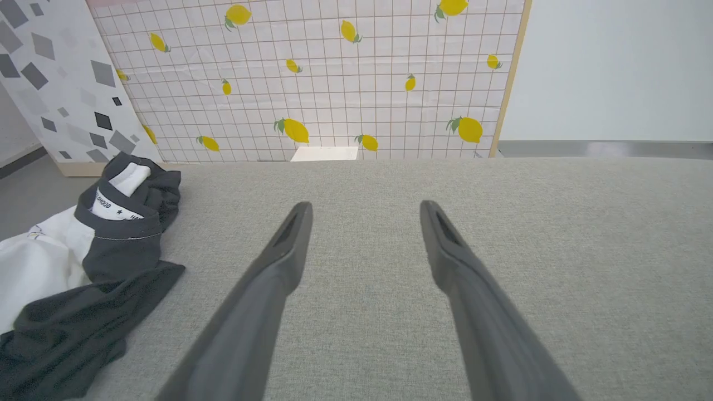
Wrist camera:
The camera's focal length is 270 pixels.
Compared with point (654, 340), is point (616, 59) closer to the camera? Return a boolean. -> false
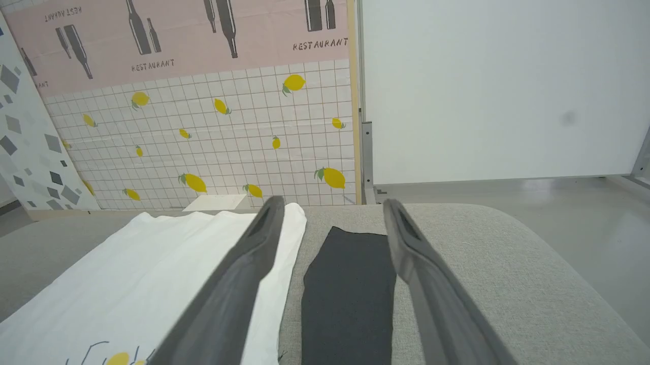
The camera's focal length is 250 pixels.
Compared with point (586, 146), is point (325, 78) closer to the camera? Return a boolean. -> true
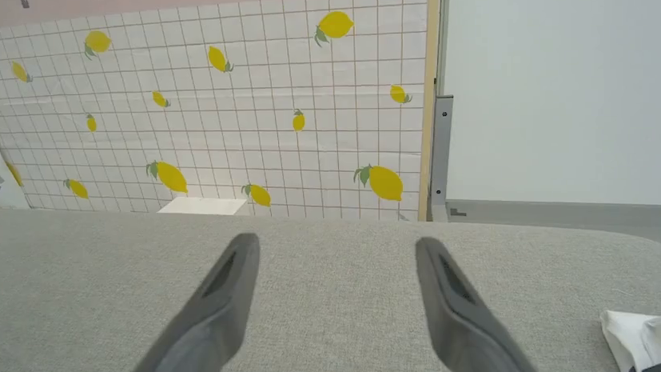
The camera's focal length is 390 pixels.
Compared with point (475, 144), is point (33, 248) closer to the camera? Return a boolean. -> true
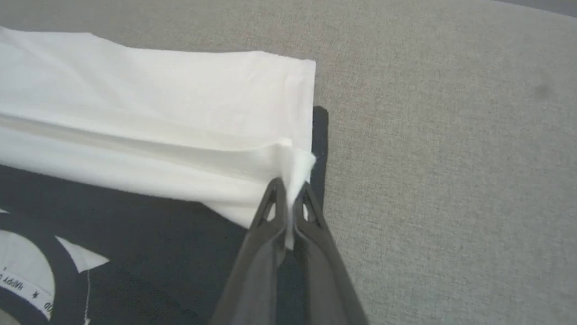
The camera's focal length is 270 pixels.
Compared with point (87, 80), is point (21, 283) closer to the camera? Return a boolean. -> true
